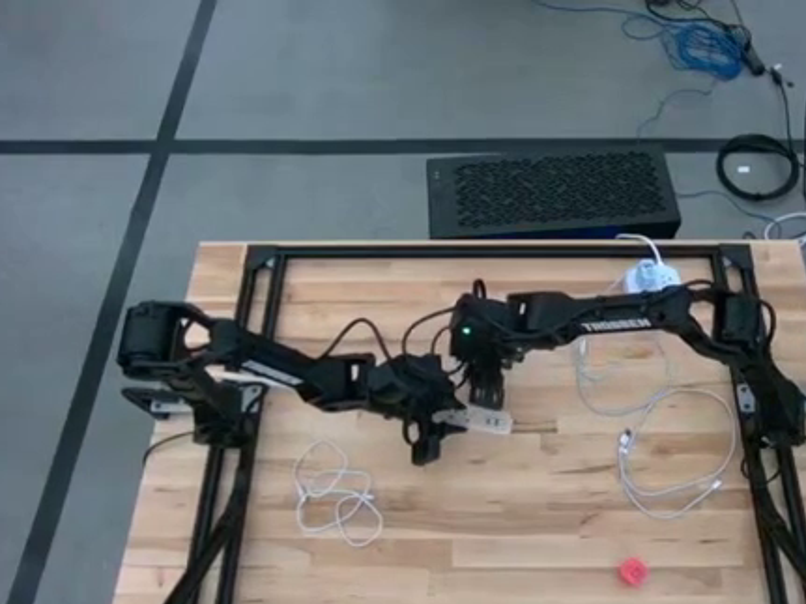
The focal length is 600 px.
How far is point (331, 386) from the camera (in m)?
0.836
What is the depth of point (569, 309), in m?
0.799
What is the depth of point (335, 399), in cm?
83.9
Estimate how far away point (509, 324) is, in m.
0.845
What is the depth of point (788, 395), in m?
0.891
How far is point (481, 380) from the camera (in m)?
0.945
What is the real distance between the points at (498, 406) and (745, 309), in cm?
39.6
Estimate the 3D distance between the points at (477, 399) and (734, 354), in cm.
38.6
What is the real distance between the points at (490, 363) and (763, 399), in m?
0.411
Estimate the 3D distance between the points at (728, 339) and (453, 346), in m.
0.402
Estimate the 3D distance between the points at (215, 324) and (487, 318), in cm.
35.6
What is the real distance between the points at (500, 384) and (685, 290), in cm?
34.4
